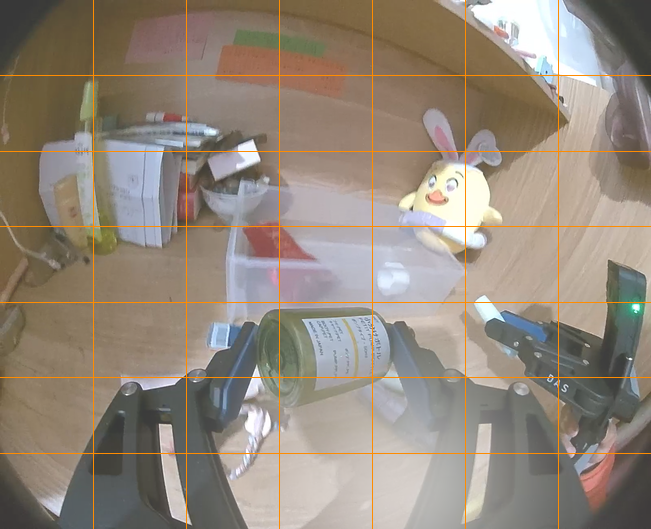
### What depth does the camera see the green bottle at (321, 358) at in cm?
roughly 8.7 cm

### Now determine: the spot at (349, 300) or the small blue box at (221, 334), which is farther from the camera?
the spot at (349, 300)

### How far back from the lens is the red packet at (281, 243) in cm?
roughly 30.6 cm

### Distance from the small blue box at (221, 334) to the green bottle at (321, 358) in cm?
roughly 14.9 cm

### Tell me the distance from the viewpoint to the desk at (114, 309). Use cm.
roughly 18.5 cm

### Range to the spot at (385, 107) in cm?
roughly 37.9 cm

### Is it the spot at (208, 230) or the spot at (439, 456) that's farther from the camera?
the spot at (208, 230)

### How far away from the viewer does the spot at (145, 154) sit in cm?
roughly 20.2 cm

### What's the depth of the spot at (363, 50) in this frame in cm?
roughly 30.3 cm

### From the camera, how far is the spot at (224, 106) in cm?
roughly 32.0 cm

